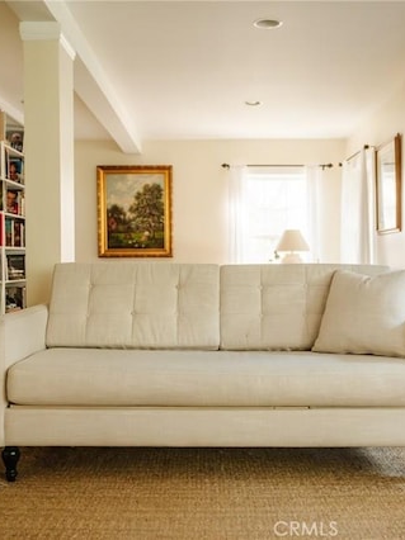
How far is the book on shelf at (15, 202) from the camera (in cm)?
511.7
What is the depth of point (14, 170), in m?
5.04
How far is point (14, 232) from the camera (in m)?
5.03
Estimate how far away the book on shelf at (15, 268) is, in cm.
512.1
